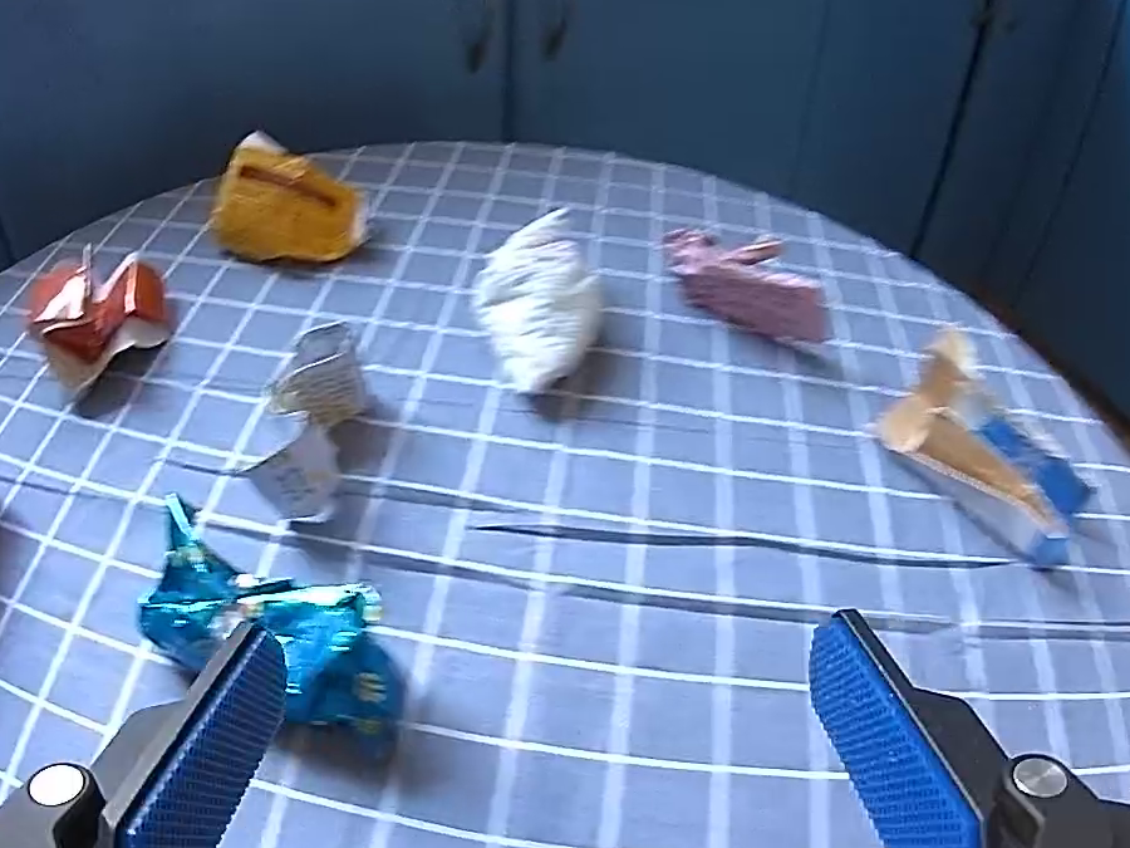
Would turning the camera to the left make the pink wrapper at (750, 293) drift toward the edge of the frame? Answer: Yes.
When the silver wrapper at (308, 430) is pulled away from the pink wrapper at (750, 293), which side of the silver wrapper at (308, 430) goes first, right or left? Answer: Left.
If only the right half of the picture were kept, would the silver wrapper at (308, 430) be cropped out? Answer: Yes.
